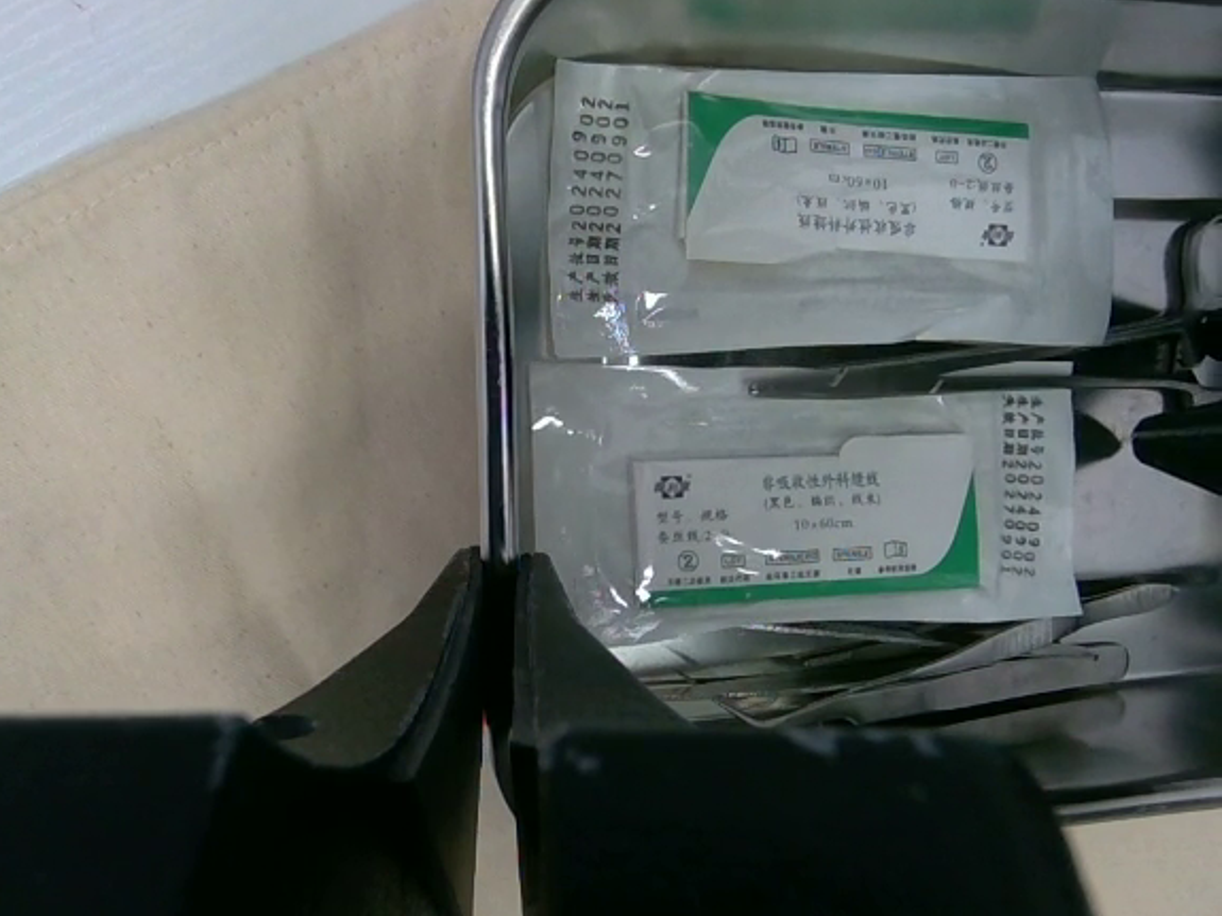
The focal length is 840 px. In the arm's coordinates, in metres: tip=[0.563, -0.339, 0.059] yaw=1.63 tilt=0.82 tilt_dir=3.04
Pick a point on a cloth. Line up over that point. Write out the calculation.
Cloth: at (171, 377)
Going straight down, the gripper lands at: (496, 548)
Error right in the picture ≈ -0.062 m
Error up in the picture ≈ 0.034 m
Picture right, in the arm's axes = (cos(yaw), sin(yaw)) = (cos(1.63), sin(1.63)) = (-0.059, 0.998)
Picture up, in the arm's axes = (-sin(yaw), cos(yaw)) = (-0.998, -0.059)
Move = error right × picture right + error up × picture up = -0.062 × (-0.059, 0.998) + 0.034 × (-0.998, -0.059) = (-0.030, -0.064) m
Goal = tip + move = (0.563, -0.339) + (-0.030, -0.064) = (0.533, -0.403) m
Length of the move = √((-0.030)² + (-0.064)²) = 0.071 m
Lined up before the move (within 0.02 m)? 0.071 ≥ 0.02, so no
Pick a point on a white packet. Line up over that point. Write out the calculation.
White packet: at (955, 260)
Going straight down, the gripper lands at: (496, 548)
Error right in the picture ≈ 0.095 m
Error up in the picture ≈ 0.060 m
Picture right, in the arm's axes = (cos(yaw), sin(yaw)) = (cos(1.63), sin(1.63)) = (-0.059, 0.998)
Picture up, in the arm's axes = (-sin(yaw), cos(yaw)) = (-0.998, -0.059)
Move = error right × picture right + error up × picture up = 0.095 × (-0.059, 0.998) + 0.060 × (-0.998, -0.059) = (-0.065, 0.091) m
Goal = tip + move = (0.563, -0.339) + (-0.065, 0.091) = (0.498, -0.248) m
Length of the move = √((-0.065)² + 0.091²) = 0.112 m
Lined up before the move (within 0.02 m)? 0.112 ≥ 0.02, so no
